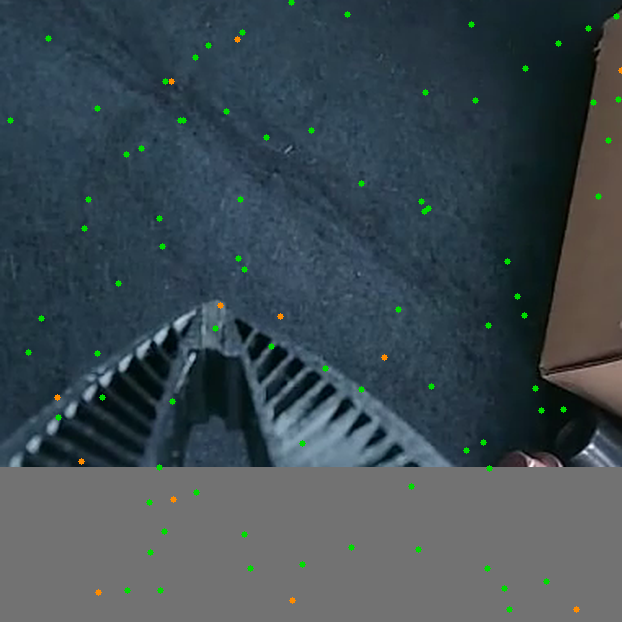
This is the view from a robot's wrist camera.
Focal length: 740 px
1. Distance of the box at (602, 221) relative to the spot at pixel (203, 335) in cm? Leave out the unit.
15.1
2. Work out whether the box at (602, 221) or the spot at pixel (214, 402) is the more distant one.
box at (602, 221)
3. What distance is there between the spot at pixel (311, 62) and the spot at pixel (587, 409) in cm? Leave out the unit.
12.9
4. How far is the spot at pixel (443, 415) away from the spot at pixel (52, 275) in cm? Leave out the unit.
10.6
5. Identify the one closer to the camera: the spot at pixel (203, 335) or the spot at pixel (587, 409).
spot at pixel (203, 335)
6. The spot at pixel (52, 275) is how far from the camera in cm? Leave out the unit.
17.0
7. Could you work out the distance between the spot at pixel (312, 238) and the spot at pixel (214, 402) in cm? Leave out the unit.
9.0
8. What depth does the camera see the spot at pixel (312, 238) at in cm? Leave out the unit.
20.2
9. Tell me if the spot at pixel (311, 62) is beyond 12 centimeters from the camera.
yes
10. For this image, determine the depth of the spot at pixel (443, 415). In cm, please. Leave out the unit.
19.8
